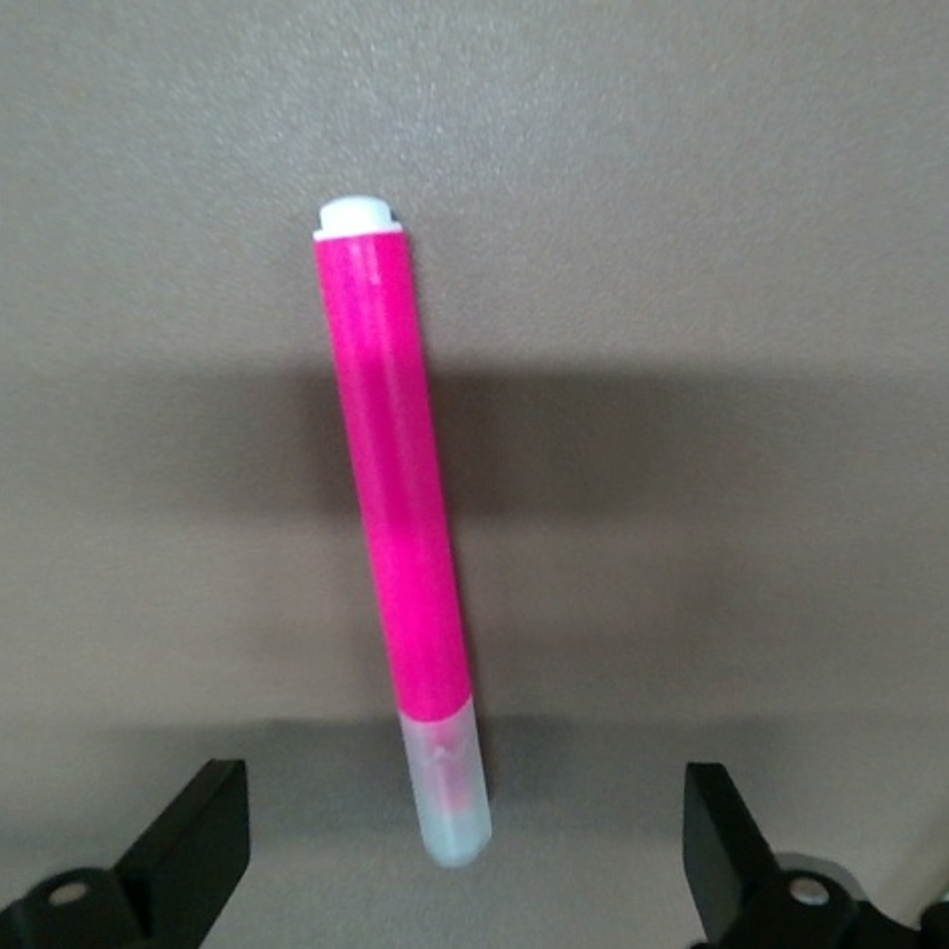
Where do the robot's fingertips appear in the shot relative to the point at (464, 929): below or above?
above
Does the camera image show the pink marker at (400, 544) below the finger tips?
no
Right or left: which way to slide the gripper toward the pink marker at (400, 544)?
left
